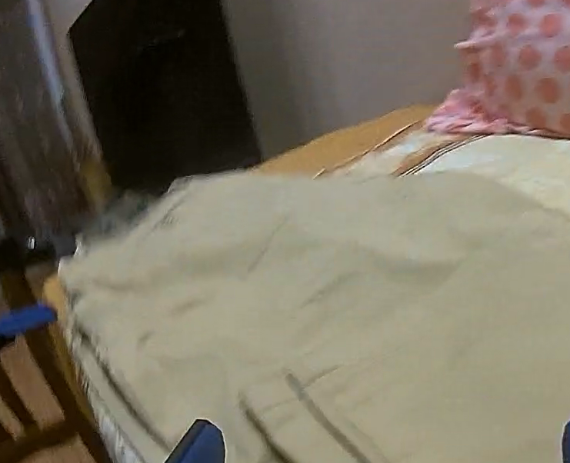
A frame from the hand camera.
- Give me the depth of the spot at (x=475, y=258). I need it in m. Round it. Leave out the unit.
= 0.26
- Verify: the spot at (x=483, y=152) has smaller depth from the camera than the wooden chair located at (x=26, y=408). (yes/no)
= yes
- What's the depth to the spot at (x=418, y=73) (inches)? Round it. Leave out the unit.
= 30
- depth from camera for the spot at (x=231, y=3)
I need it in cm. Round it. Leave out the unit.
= 106
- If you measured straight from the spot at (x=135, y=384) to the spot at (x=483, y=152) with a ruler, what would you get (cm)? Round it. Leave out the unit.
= 37
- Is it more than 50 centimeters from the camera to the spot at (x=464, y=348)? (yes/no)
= no
